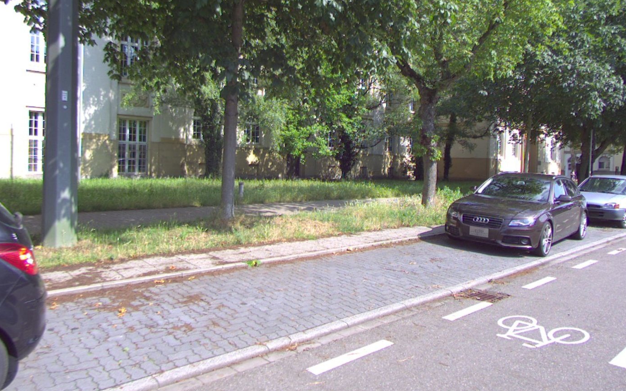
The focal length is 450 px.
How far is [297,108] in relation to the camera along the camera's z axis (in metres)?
28.1

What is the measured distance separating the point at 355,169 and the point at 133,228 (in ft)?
105

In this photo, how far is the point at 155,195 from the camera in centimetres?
1290

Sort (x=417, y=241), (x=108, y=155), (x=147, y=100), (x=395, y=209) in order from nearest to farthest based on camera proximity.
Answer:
(x=417, y=241) < (x=395, y=209) < (x=108, y=155) < (x=147, y=100)

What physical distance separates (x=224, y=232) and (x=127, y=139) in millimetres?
22227

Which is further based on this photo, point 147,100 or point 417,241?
point 147,100

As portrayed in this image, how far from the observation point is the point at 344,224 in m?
9.88

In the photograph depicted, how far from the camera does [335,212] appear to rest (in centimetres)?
1105

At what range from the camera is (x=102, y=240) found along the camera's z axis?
6.99 meters

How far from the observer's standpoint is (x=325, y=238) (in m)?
8.43

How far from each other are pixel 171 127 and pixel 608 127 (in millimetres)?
21820

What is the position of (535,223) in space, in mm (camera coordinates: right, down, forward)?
(3863, 456, 8164)

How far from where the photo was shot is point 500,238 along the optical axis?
8222mm

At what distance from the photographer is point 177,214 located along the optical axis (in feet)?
34.7

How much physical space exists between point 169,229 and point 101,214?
2575mm

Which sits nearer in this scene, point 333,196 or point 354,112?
point 333,196

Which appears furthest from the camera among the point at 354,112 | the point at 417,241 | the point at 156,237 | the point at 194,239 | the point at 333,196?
the point at 354,112

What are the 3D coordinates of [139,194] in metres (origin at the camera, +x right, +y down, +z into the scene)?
(-5.32, -0.02, 13.39)

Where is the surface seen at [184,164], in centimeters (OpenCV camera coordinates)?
(-765, -178, 2617)

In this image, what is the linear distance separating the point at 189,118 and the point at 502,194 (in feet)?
73.7

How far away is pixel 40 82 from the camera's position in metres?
20.8

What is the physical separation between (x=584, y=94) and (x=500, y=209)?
391 inches

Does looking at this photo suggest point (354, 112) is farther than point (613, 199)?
Yes
